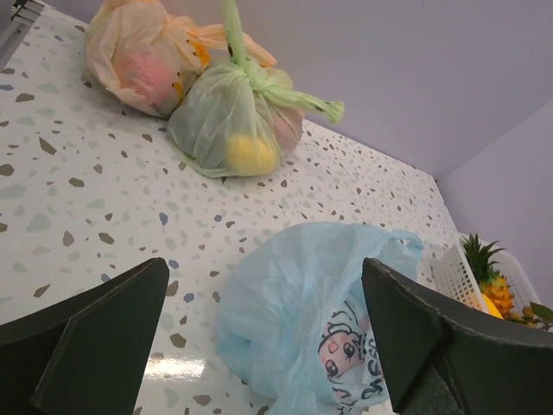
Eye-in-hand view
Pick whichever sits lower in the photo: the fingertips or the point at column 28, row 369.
The point at column 28, row 369

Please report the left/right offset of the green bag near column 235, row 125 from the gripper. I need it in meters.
0.064 meters to the left

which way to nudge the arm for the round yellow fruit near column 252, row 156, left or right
Left

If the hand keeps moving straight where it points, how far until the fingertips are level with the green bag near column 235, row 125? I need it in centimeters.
Approximately 38.1 centimeters

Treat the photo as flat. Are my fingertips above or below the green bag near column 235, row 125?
Below

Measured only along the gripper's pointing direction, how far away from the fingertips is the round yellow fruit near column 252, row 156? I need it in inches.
Approximately 13.9 inches

